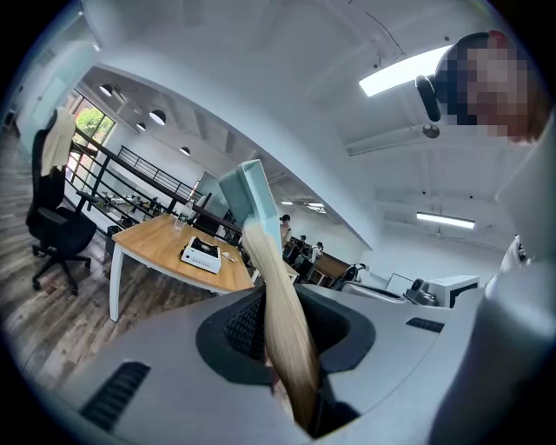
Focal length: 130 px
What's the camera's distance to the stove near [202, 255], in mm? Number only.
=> 783
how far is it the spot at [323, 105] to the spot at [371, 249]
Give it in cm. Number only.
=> 389.5
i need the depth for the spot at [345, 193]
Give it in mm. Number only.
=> 2547
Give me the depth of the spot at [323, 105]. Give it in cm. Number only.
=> 184.9
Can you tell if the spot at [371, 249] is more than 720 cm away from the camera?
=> No.
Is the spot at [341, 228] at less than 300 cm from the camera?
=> No.
